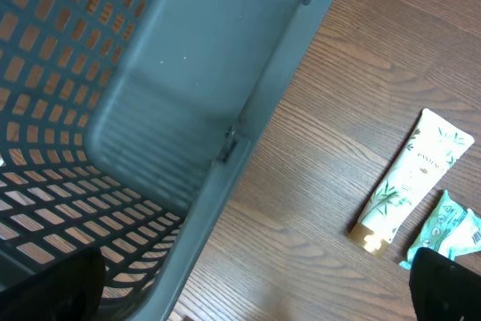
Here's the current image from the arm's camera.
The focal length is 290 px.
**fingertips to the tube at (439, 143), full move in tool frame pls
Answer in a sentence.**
The fingertips will meet the tube at (439, 143) after a gripper-frame move of 0.253 meters right, 0.077 meters down and 0.292 meters forward.

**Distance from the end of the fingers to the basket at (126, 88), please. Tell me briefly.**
Estimated at 0.448 meters.

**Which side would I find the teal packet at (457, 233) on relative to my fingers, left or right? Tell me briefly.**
Right for the teal packet at (457, 233).

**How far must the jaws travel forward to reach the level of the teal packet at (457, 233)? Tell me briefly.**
Roughly 0.219 meters.

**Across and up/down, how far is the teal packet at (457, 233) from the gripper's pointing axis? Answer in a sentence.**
It's 0.261 meters right and 0.171 meters down in the gripper's frame.

